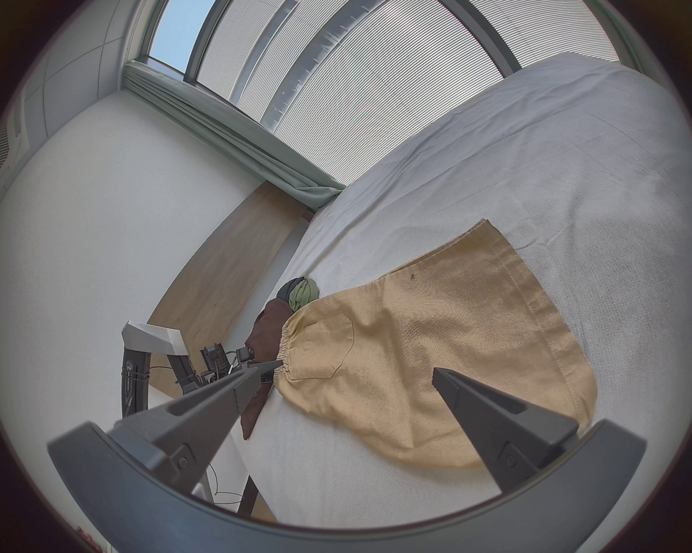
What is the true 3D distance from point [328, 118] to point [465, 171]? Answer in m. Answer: 1.02
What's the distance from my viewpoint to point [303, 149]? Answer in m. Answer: 1.10
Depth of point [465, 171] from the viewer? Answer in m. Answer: 0.32
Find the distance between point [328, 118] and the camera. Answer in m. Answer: 0.92
